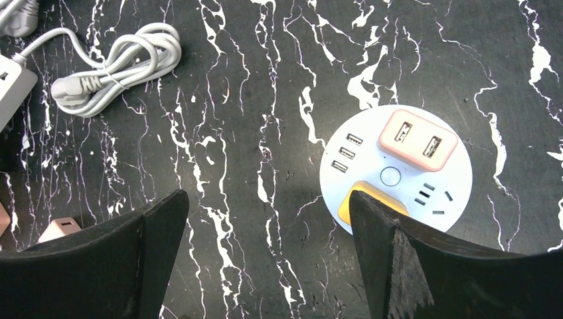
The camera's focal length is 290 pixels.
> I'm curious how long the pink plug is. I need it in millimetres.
I'd guess 40 mm.
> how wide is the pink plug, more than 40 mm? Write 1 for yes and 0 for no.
0
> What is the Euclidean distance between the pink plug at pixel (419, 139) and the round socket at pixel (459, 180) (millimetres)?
Looks like 61 mm.
